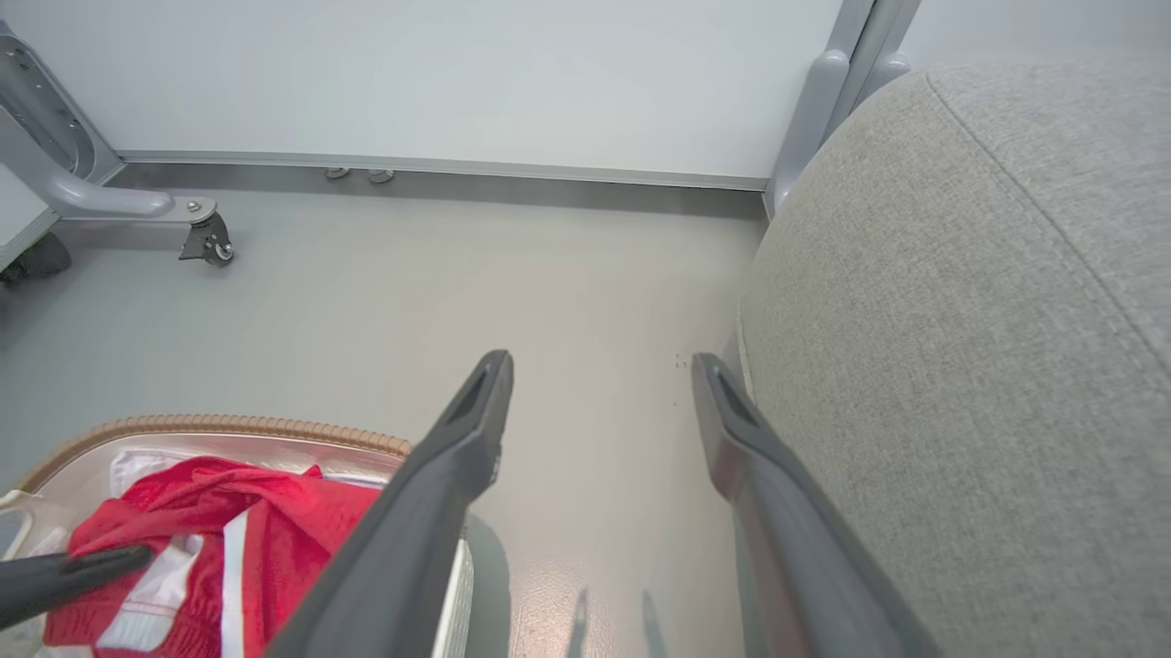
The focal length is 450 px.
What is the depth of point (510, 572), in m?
0.375
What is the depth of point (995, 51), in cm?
45.1
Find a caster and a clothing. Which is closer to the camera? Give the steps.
Caster: at (209, 245), depth: about 55.1 cm
Clothing: at (245, 526), depth: about 24.3 cm
Comparison: 24.3 < 55.1
Closer: clothing
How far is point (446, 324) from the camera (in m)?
0.532
